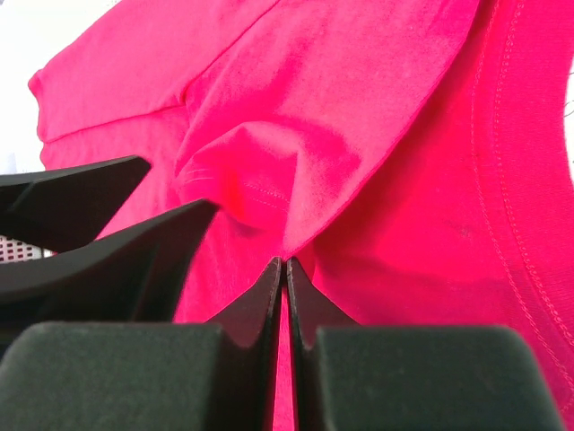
The distance from the camera to point (236, 237) comes out to 23.7 cm.
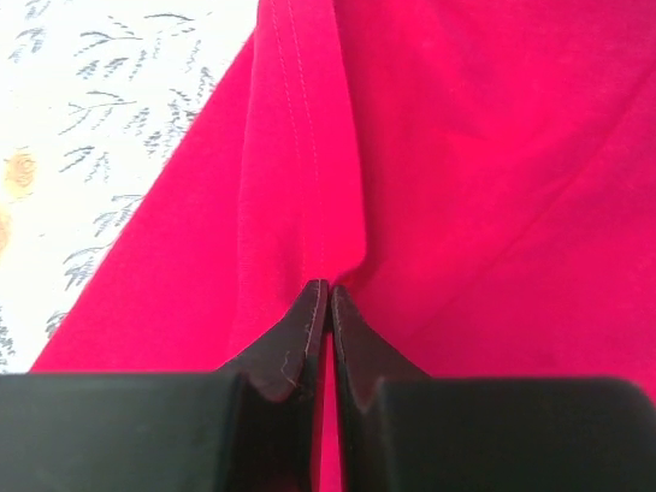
The distance from the camera to point (54, 181) comes out to 24.0 cm.
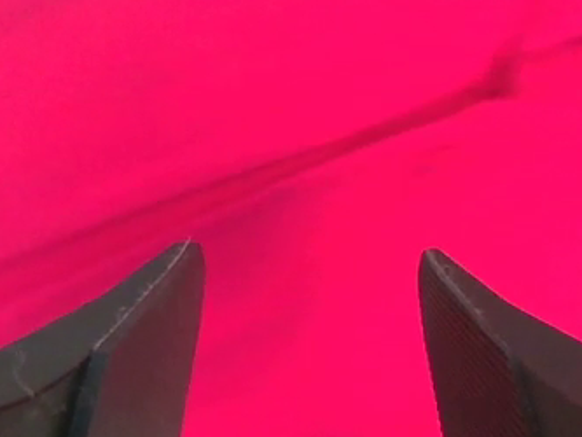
The distance from the camera to point (336, 65) comes out to 24.3 cm.
